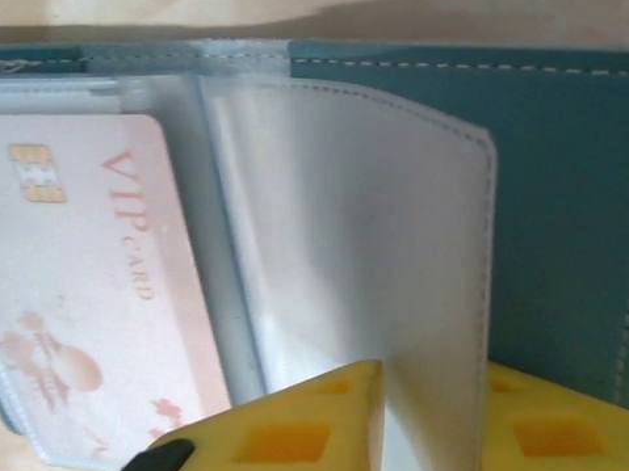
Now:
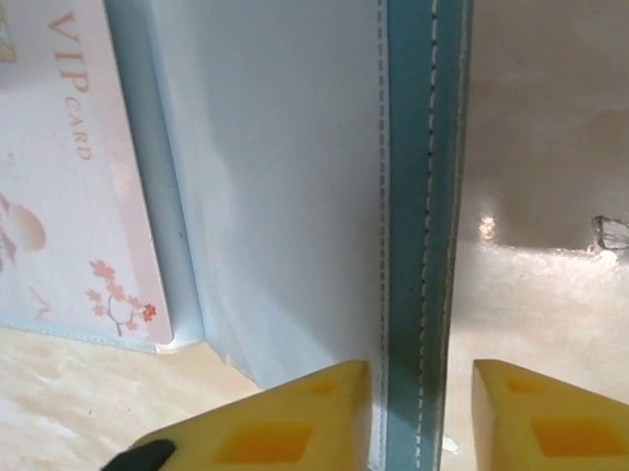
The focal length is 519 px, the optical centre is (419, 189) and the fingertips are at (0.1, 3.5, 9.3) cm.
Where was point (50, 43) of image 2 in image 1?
[105, 183]
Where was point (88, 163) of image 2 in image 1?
[150, 303]
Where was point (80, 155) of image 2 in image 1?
[140, 295]
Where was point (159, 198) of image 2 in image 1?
[229, 334]
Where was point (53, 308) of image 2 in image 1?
[111, 447]
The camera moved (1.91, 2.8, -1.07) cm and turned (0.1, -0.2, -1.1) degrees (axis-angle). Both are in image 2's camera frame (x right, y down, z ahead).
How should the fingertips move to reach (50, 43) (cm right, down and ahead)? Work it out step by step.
Match in image 1: (105, 183)
Lens distortion: small
Without the rotation = (105, 183) rotated by (-0.1, 0.2, 1.1) degrees = (108, 178)
Shift in y = 178 - 43 = 135 px
Pixels from centre = 178 - 189 = -11 px
Depth = (focal length * move down - pixels from centre * move ahead) / shift = (519 * 2.8 - (-11) * (-1.07)) / 135 = (1453.2 - 11.77) / 135 = 1441.43 / 135 = 10.7 cm
Right of the camera = (x - centre x) * depth / focal length = (50 - 419) * 10.7 / 519 = -7.6 cm
Down from the camera = (y - centre y) * depth / focal length = (43 - 189) * 10.7 / 519 = -3.0 cm
Offset = (right, down, depth) - fingertips = (-7.6, -3.0, 10.7) - (0.1, 3.5, 9.3) = (-7.7, -6.5, 1.4) cm
Is that point where the fingertips would close? no
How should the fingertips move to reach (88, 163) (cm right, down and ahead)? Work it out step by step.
Match in image 1: (150, 303)
Lens distortion: small
Without the rotation = (150, 303) rotated by (-0.1, 0.2, 1.1) degrees = (150, 299)
Shift in y = 299 - 163 = 136 px
Pixels from centre = 299 - 189 = 110 px
Depth = (focal length * move down - pixels from centre * move ahead) / shift = (519 * 2.8 - 110 * (-1.07)) / 136 = (1453.2 - (-117.7)) / 136 = 1570.9 / 136 = 11.6 cm
Right of the camera = (x - centre x) * depth / focal length = (88 - 419) * 11.6 / 519 = -7.4 cm
Down from the camera = (y - centre y) * depth / focal length = (163 - 189) * 11.6 / 519 = -0.6 cm
Offset = (right, down, depth) - fingertips = (-7.4, -0.6, 11.6) - (0.1, 3.5, 9.3) = (-7.5, -4.1, 2.3) cm
Is that point where the fingertips would close? no
